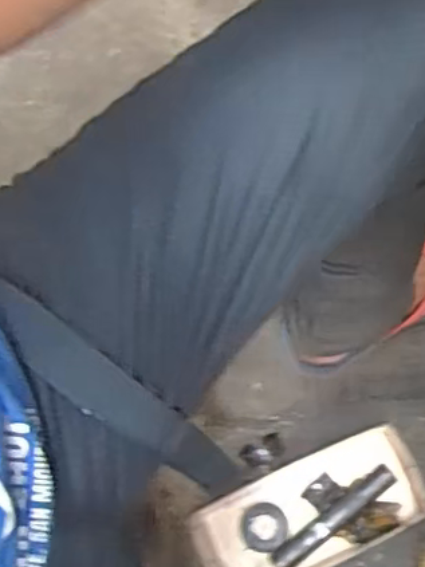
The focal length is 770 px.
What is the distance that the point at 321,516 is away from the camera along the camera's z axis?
762mm

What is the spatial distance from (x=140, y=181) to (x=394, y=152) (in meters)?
0.139

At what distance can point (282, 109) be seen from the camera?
412 millimetres

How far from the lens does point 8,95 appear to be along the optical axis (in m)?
0.976

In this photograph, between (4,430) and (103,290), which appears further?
(103,290)

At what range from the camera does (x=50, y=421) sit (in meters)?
0.455

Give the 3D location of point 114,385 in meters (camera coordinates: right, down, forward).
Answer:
(-0.056, 0.060, 0.457)

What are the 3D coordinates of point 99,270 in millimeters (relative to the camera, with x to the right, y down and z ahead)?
(-61, -6, 452)

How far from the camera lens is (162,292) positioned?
0.448m

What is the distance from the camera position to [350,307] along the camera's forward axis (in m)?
0.690

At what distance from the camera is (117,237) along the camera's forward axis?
0.450 metres

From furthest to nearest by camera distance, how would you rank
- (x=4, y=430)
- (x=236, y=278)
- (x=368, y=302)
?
(x=368, y=302) → (x=236, y=278) → (x=4, y=430)

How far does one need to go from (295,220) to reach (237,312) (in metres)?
0.067

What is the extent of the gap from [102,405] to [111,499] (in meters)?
0.057

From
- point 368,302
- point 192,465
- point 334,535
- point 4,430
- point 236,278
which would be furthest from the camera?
point 334,535

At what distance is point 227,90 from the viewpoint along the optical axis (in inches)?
16.80

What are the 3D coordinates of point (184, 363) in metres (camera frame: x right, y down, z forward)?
(-0.016, 0.049, 0.468)

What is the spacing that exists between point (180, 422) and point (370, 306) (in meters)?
0.252

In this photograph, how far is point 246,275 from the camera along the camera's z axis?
0.448 meters

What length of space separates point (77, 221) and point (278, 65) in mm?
142

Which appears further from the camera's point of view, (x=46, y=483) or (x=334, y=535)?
(x=334, y=535)

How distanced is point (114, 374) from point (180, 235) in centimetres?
9.0

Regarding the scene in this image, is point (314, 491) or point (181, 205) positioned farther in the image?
point (314, 491)
